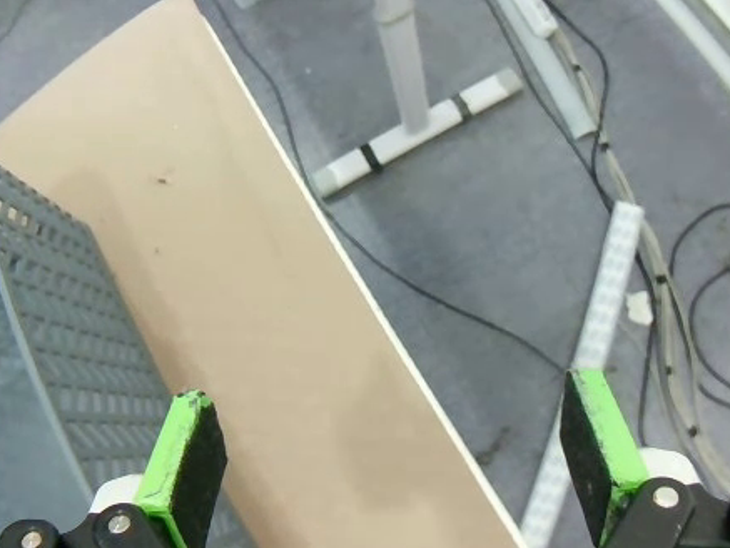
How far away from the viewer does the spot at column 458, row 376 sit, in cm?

117.0 cm

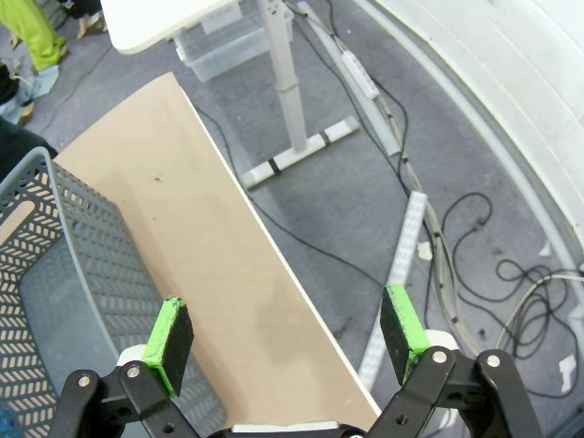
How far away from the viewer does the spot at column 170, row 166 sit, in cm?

35.7 cm

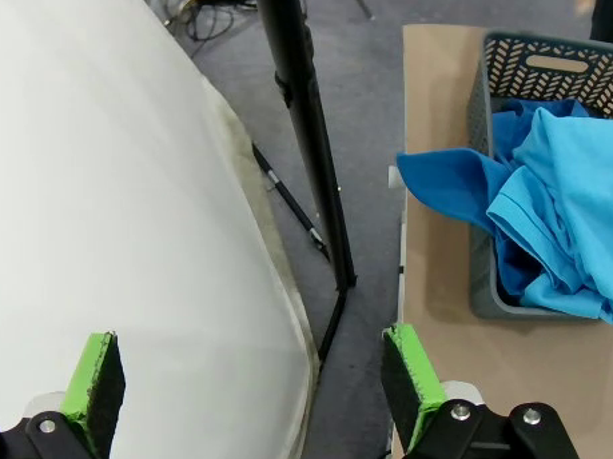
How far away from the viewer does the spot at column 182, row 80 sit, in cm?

127.9 cm

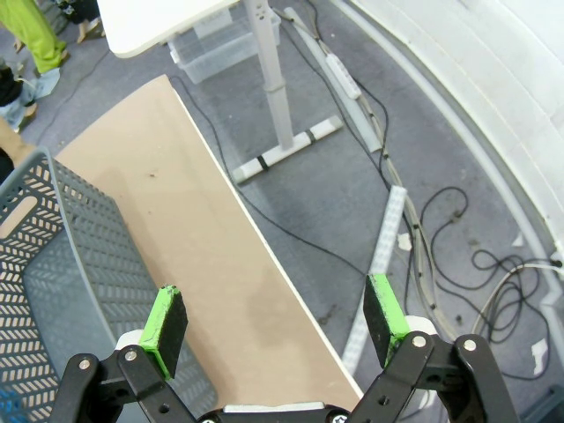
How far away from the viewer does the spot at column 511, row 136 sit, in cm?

101.3 cm

